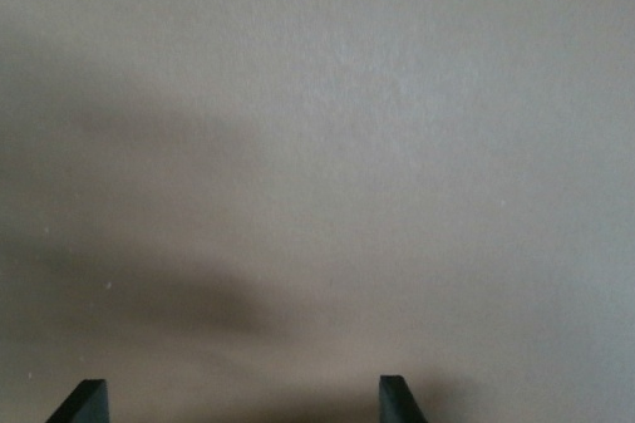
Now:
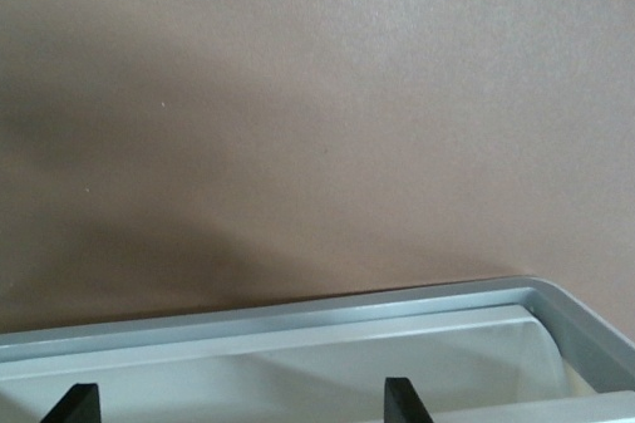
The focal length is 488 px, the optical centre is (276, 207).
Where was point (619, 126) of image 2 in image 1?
out of view
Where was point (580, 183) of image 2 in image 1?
out of view
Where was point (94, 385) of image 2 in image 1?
on the gripper
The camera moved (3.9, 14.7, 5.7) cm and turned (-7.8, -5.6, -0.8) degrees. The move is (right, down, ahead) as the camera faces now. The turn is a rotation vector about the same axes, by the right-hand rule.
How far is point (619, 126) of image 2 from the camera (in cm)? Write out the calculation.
Match in image 1: out of view, so can't triangulate
Estimated depth ≈ 20.2 cm
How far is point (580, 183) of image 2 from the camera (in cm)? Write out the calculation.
Match in image 1: out of view, so can't triangulate
Estimated depth ≈ 21.1 cm
